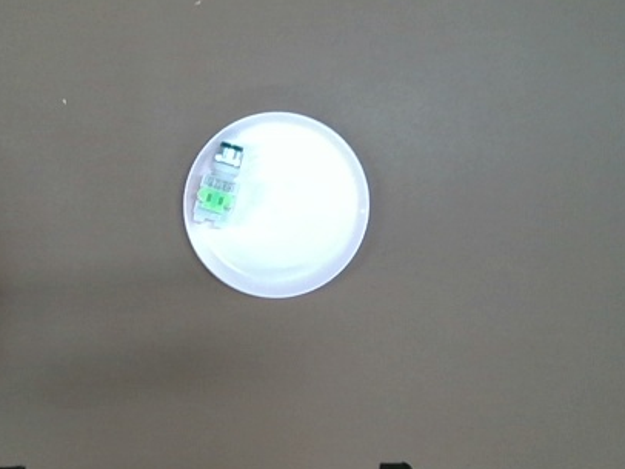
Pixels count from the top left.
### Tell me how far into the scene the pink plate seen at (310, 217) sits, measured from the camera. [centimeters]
About 62cm from the camera.

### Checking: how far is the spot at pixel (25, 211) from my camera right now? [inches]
It's 23in away.

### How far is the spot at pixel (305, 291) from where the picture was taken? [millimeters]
Approximately 609mm.

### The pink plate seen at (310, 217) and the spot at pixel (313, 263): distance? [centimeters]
Straight line: 5cm.

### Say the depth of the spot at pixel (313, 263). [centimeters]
62cm or so.

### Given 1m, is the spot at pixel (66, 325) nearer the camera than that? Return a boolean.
true

